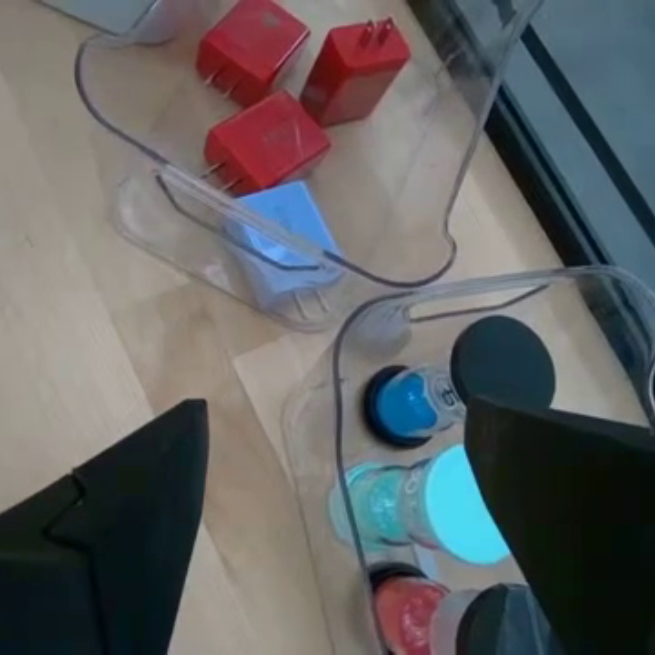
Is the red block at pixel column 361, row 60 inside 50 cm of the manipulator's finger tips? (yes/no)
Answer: yes
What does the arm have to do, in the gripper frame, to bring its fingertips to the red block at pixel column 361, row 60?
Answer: right: 2.9 cm, then up: 7.8 cm, then forward: 26.2 cm
